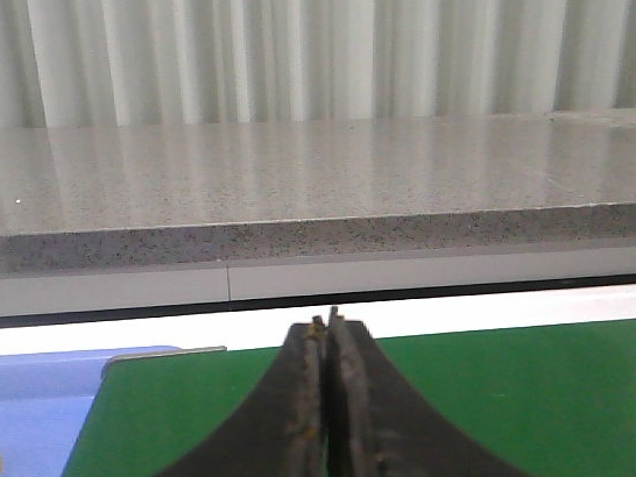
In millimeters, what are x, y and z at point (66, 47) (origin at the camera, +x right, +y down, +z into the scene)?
(-440, -337, 1009)

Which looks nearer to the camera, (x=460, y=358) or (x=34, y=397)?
(x=460, y=358)

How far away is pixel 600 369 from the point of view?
0.352m

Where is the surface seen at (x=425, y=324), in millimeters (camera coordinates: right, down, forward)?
(101, 80, 536)

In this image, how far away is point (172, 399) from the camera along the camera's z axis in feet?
1.119

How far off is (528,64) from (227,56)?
57.7 cm

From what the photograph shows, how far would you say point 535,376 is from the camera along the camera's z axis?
13.74 inches

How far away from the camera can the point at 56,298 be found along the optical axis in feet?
1.862

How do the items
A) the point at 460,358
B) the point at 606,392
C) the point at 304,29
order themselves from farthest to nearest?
the point at 304,29 > the point at 460,358 > the point at 606,392

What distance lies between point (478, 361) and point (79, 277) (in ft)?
1.276

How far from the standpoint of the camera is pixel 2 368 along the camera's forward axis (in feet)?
1.459

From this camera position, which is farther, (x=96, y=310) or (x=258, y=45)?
(x=258, y=45)

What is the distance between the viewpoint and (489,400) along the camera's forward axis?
32.9 cm

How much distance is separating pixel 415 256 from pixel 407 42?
0.629 meters

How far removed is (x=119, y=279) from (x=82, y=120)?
0.601 metres

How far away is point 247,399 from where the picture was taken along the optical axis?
8.9 cm

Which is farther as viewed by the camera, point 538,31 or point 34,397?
point 538,31

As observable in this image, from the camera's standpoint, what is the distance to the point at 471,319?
531 millimetres

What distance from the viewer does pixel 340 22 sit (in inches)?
40.89

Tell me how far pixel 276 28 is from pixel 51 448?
2.749ft

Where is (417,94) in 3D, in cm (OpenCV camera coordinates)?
(19.2, -27.7, 109.5)

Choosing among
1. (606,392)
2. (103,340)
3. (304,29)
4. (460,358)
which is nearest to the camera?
(606,392)

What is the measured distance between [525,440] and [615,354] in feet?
0.362
